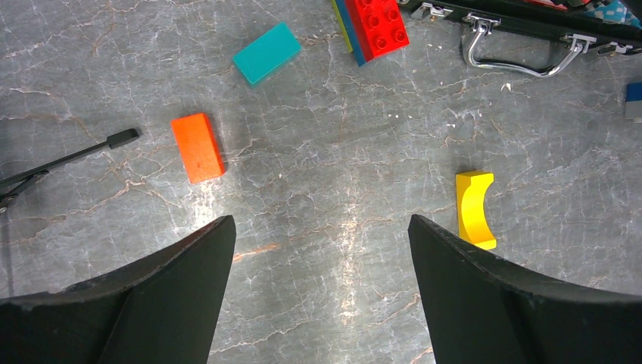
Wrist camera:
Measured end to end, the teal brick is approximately 1.9 inches.
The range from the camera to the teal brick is 10.0 inches.
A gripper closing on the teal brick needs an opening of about 1.0 inches.
